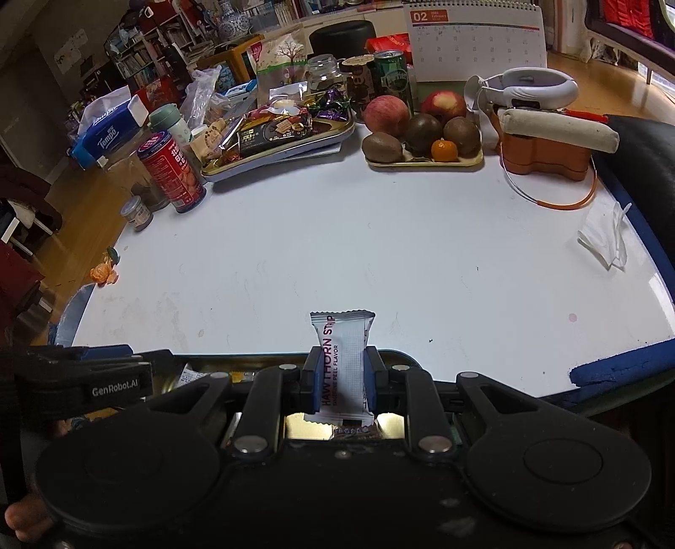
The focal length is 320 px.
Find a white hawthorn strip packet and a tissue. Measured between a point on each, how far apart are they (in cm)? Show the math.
White hawthorn strip packet: at (342, 359), depth ≈ 14.0 cm
Tissue: at (606, 241), depth ≈ 29.2 cm
Gap across the image ≈ 33.7 cm
Depth gap = 29.2 - 14.0 = 15.2 cm
Total distance = √(gap across the image² + depth gap²) = √(33.7² + 15.2²) = 37.0 cm
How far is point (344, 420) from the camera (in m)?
0.134
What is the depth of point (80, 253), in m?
1.297
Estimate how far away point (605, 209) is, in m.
0.319
